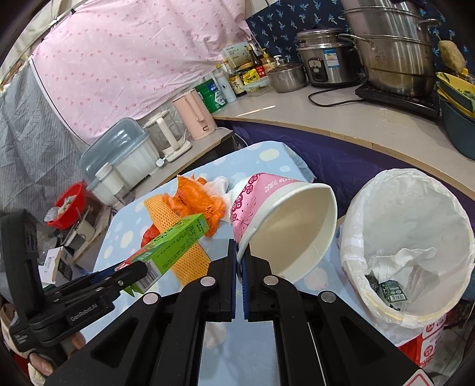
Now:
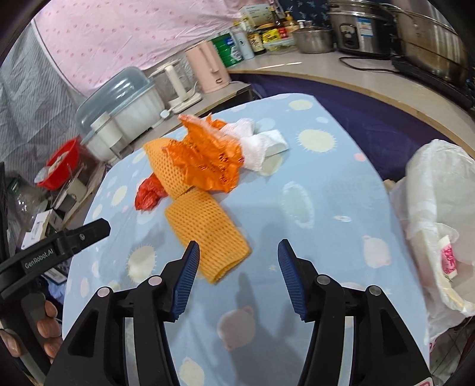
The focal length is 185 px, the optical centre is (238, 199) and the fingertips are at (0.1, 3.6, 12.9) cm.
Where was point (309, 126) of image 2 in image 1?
[274, 175]
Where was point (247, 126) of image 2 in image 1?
[221, 183]
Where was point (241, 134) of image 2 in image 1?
[217, 191]
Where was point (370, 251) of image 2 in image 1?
[312, 278]
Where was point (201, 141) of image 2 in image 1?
[189, 196]
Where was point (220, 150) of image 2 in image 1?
[206, 203]
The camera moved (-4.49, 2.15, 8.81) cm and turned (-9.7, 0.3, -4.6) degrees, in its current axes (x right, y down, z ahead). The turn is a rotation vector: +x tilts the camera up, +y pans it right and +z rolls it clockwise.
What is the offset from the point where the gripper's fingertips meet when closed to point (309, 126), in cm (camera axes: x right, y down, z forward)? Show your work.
Same point in image 1: (274, 175)
Lens distortion: too large to triangulate
Depth ≈ 29.7 cm
Right of the camera ≈ 12.7 cm
Down from the camera ≈ -13.3 cm
Offset = (right, down, depth) − fingertips = (12.7, -13.3, 29.7) − (0.1, 3.6, 12.9) = (12.6, -16.9, 16.8) cm
If I closed now, would that point be between the fingertips? no
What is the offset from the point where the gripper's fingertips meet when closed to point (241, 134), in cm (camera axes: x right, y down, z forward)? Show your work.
Same point in image 1: (217, 191)
Lens distortion: too large to triangulate
Depth ≈ 28.4 cm
Right of the camera ≈ 0.4 cm
Down from the camera ≈ -10.5 cm
Offset = (right, down, depth) − fingertips = (0.4, -10.5, 28.4) − (0.1, 3.6, 12.9) = (0.3, -14.1, 15.5) cm
If I closed now, would that point be between the fingertips? no
